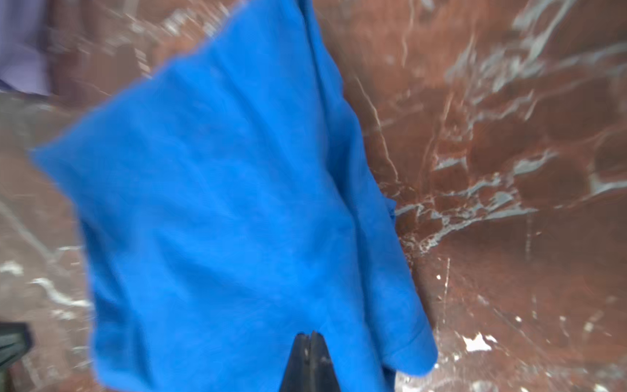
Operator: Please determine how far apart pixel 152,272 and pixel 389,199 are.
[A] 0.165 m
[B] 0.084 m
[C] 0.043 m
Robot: A
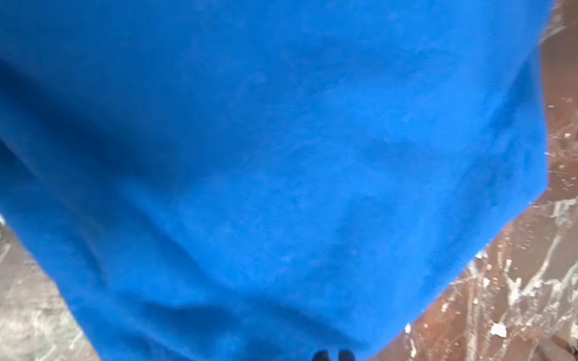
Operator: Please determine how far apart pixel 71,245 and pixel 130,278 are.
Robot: 0.020 m
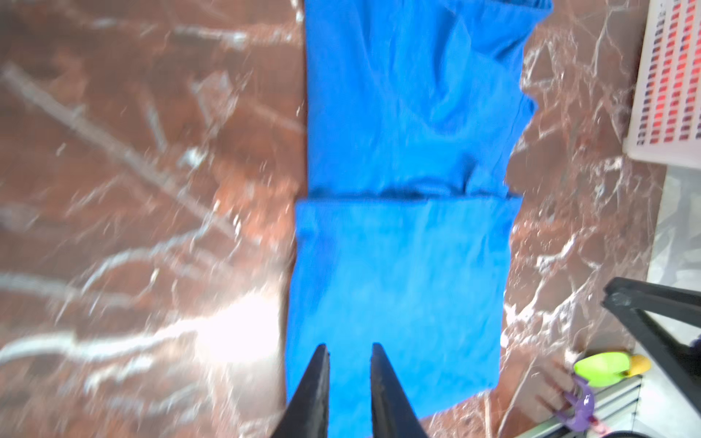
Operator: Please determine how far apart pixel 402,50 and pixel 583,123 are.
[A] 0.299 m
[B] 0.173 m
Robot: A
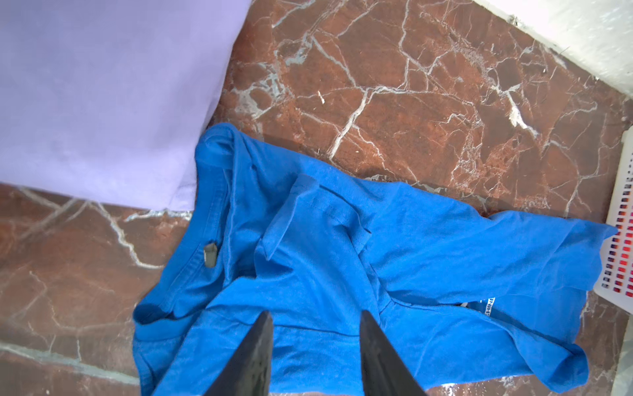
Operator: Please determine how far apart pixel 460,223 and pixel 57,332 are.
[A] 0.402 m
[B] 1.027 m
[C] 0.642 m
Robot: A
